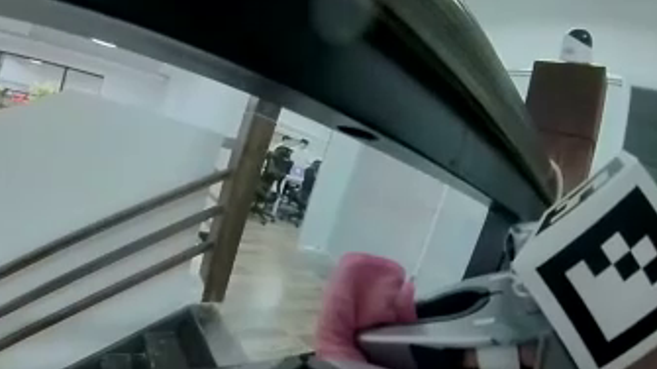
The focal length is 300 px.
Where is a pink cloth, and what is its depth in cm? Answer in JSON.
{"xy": [367, 291], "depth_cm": 18.6}
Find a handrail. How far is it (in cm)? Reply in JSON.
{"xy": [144, 207], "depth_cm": 126.7}
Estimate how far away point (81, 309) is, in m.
1.21
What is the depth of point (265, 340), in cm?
139.1
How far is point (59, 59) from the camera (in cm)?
428.8
